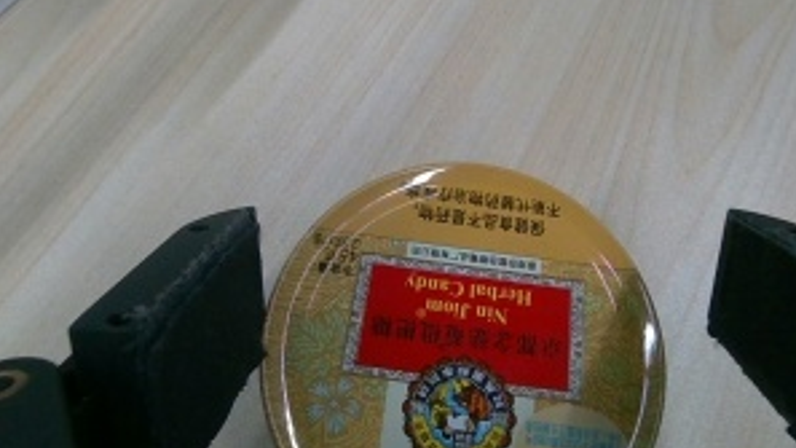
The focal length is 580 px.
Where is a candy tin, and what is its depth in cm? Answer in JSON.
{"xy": [462, 376], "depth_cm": 9.8}
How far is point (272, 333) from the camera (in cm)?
9.8
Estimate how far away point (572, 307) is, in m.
0.104
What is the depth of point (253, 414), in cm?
11.5
